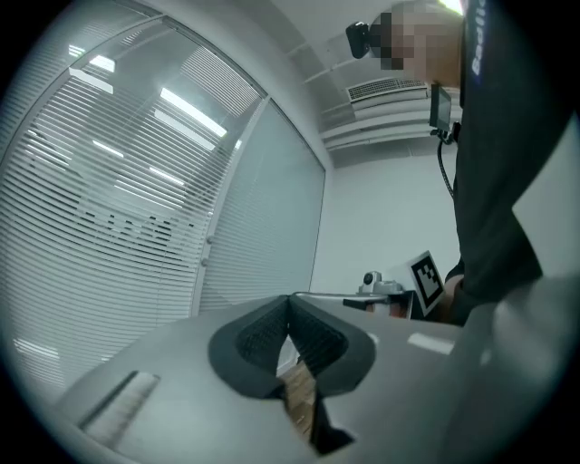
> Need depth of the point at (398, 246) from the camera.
Approx. 1098 mm
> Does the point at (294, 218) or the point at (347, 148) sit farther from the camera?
The point at (347, 148)
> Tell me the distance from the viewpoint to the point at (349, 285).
Approx. 1177 mm
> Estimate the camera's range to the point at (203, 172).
Approx. 539 mm
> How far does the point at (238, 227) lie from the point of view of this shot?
Approx. 684 mm
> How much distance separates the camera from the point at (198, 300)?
Approx. 497 mm
